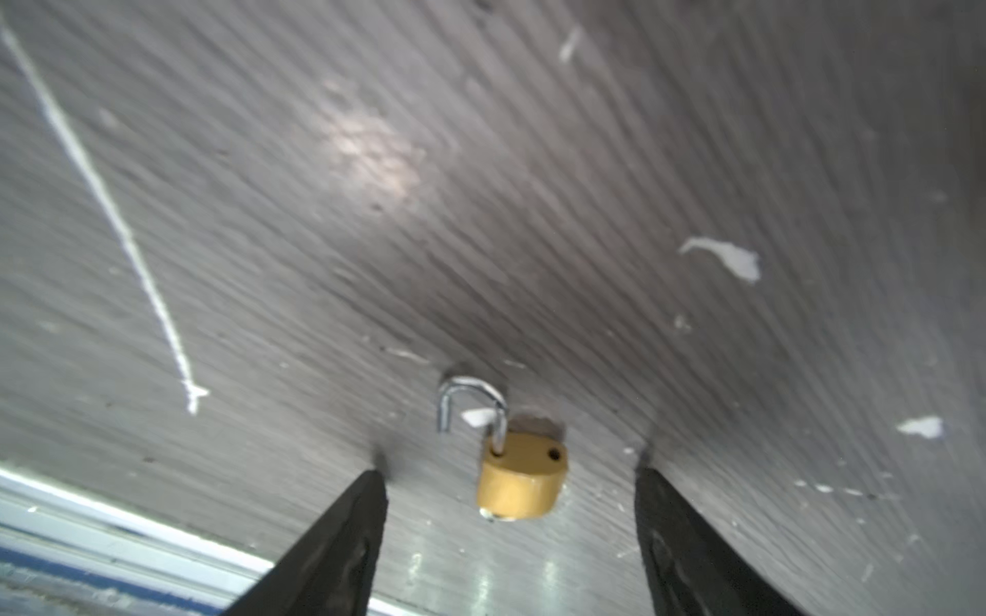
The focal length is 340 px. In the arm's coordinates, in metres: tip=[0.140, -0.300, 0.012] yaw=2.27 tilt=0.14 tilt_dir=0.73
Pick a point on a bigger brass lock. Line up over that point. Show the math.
Bigger brass lock: at (525, 460)
Where the gripper would land: (503, 493)
Gap right in the image ≈ 0.005 m
Gap up in the image ≈ 0.017 m
Image right, in the arm's axes = (cos(yaw), sin(yaw)) = (cos(2.27), sin(2.27)) = (-0.644, 0.765)
Image up, in the arm's axes = (-sin(yaw), cos(yaw)) = (-0.765, -0.644)
Move = gap right × image right + gap up × image up = 0.005 × (-0.644, 0.765) + 0.017 × (-0.765, -0.644) = (-0.016, -0.007) m
New position = tip + move = (0.140, -0.300) + (-0.016, -0.007) = (0.124, -0.307) m
Distance to move = √((-0.016)² + (-0.007)²) = 0.017 m
Lined up before moving (within 0.02 m)? 0.017 < 0.02, so yes
